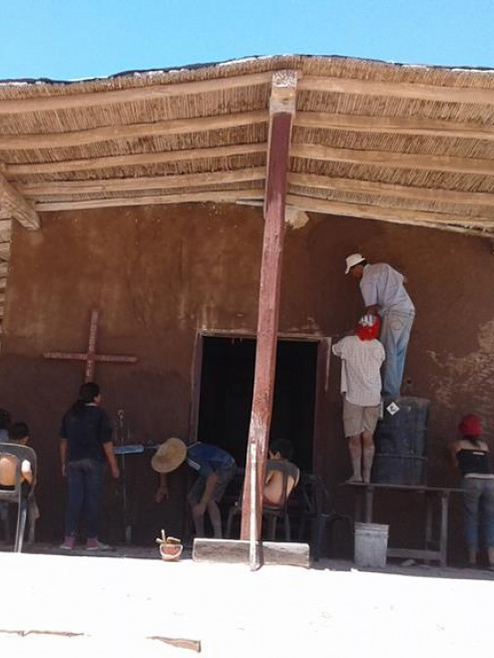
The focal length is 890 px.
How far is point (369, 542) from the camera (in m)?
7.180
